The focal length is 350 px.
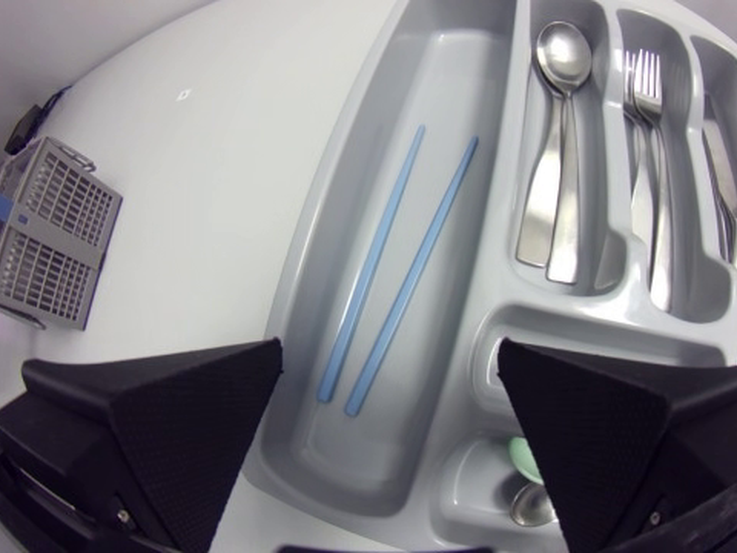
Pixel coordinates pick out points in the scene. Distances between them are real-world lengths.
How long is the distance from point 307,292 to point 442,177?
10.5cm

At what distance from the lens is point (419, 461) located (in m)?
0.126

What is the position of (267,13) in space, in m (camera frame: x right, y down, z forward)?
(-0.135, -0.328, 0.335)

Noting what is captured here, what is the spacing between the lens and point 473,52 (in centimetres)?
22.5

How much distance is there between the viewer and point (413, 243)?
19.2 cm

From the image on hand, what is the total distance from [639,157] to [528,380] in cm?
18.4

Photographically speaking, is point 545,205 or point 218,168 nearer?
point 545,205

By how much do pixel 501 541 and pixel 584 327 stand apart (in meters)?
0.104

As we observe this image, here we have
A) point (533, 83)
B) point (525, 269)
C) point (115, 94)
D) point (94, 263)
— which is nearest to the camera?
point (525, 269)

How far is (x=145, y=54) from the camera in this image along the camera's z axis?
42.6 centimetres

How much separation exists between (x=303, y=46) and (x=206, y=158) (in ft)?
0.473

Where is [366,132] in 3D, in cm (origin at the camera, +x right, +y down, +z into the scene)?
(-0.2, -7.9, 18.1)

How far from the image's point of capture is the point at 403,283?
18.7 centimetres

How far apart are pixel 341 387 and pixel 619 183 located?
7.28 inches

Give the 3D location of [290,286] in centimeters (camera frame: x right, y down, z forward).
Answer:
(-3.5, 0.5, 15.6)

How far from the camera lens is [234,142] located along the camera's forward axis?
261mm

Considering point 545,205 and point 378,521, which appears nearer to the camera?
point 378,521

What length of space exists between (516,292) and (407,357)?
0.071 meters

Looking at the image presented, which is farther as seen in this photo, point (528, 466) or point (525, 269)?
point (525, 269)

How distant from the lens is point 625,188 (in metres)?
0.143

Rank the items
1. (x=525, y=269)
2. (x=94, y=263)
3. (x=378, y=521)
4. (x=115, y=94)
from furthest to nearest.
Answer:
(x=115, y=94) > (x=94, y=263) > (x=525, y=269) > (x=378, y=521)

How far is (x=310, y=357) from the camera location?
0.579 ft

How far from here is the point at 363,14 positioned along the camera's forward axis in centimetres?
28.0
